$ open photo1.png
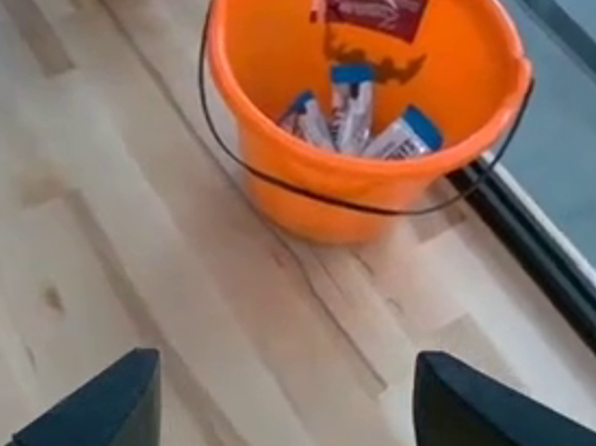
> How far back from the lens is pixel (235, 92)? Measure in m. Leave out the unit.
0.353
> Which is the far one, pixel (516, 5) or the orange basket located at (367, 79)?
pixel (516, 5)
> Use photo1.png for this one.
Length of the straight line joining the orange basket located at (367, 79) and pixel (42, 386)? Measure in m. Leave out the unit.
0.281
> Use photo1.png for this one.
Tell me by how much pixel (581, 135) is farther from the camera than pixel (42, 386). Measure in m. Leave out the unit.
1.278
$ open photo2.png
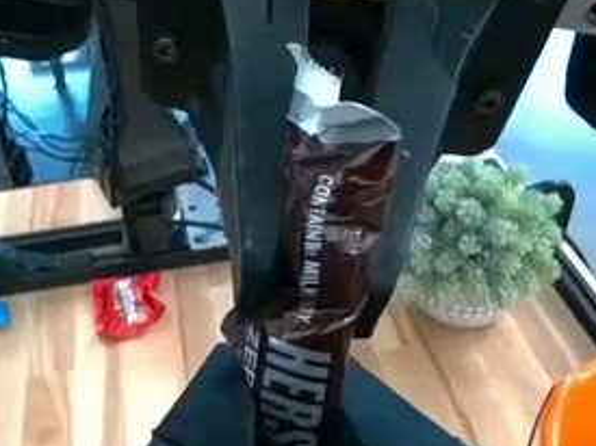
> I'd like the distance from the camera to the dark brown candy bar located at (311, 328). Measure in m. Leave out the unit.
0.084
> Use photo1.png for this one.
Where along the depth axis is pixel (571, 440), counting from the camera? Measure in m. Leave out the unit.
0.078
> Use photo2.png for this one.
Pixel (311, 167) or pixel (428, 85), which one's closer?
pixel (311, 167)
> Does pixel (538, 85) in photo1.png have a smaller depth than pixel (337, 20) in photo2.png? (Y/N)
N.
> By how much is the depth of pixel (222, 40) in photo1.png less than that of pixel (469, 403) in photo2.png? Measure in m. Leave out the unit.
0.206
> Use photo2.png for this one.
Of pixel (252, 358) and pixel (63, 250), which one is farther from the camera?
pixel (63, 250)
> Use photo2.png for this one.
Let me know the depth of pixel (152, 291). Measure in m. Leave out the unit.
0.674
